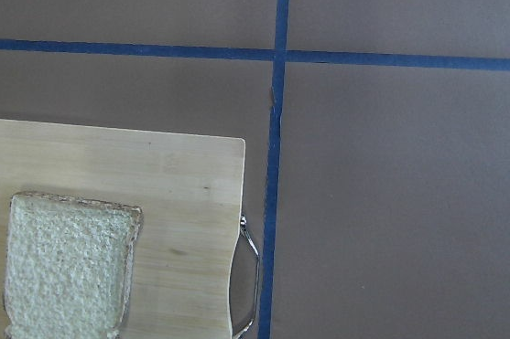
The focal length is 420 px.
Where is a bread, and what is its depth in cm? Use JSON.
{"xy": [69, 243], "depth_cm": 35.4}
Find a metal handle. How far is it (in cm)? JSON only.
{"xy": [244, 232], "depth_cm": 35.8}
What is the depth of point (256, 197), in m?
0.366
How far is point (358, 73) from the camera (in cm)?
36.6
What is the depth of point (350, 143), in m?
0.363
